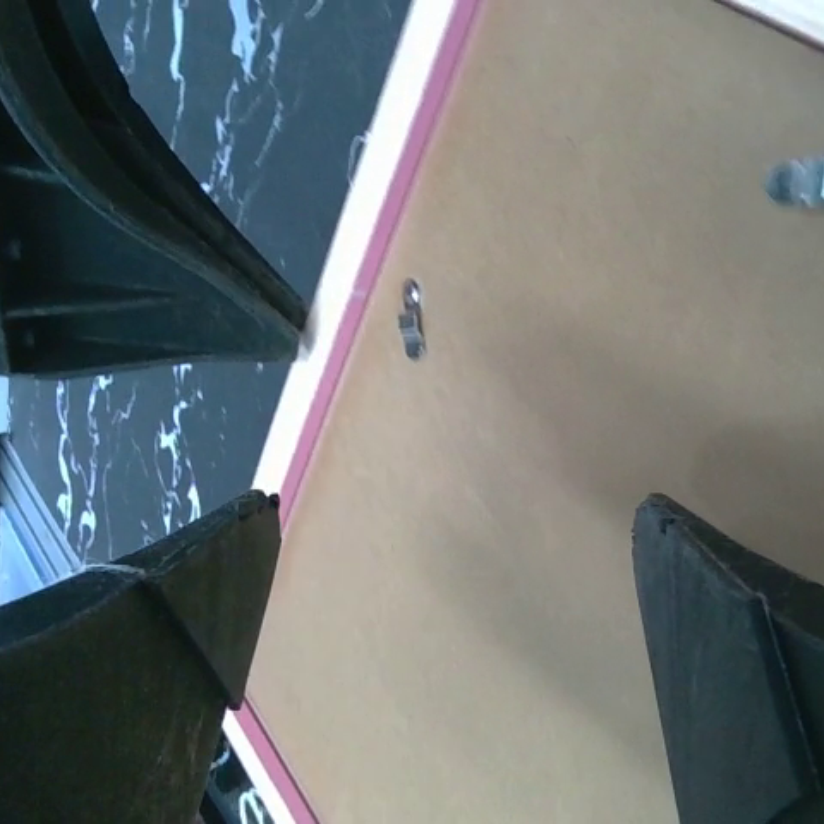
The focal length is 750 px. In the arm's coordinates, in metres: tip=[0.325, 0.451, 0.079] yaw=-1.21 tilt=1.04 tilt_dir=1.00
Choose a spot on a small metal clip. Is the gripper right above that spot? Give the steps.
Small metal clip: at (409, 321)
Going straight down, the gripper lands at: (593, 475)
Gap right in the image ≈ -0.066 m
Gap up in the image ≈ 0.039 m
Image right, in the arm's axes = (cos(yaw), sin(yaw)) = (cos(-1.21), sin(-1.21)) = (0.353, -0.936)
Image up, in the arm's axes = (-sin(yaw), cos(yaw)) = (0.936, 0.353)
Move = gap right × image right + gap up × image up = -0.066 × (0.353, -0.936) + 0.039 × (0.936, 0.353) = (0.013, 0.076) m
New position = tip + move = (0.325, 0.451) + (0.013, 0.076) = (0.338, 0.527) m
Distance to move = √(0.013² + 0.076²) = 0.077 m
Lined up (within 0.02 m)? 0.077 ≥ 0.02, so no
